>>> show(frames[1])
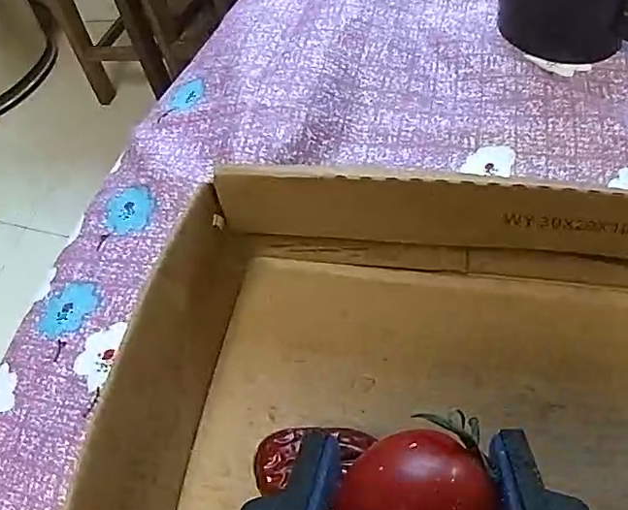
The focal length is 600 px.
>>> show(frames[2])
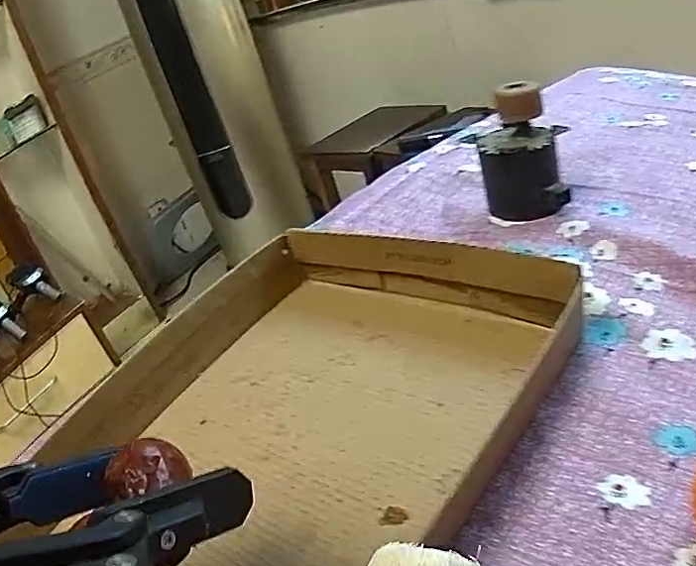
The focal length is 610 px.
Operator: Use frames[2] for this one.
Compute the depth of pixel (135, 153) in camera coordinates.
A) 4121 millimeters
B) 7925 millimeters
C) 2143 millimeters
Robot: C
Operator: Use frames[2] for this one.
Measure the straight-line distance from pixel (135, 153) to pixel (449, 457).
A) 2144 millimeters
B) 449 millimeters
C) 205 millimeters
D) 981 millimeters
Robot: A
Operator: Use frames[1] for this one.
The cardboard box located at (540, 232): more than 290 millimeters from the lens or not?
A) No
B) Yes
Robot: A
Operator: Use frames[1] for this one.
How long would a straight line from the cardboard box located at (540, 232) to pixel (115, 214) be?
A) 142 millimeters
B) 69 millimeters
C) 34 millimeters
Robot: A
